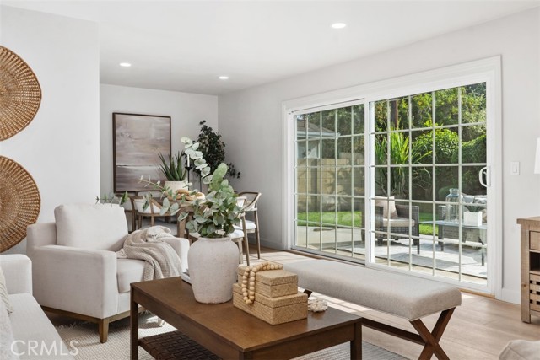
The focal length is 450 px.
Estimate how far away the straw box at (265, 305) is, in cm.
207.0
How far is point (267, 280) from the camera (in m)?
2.030
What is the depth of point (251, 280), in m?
2.036
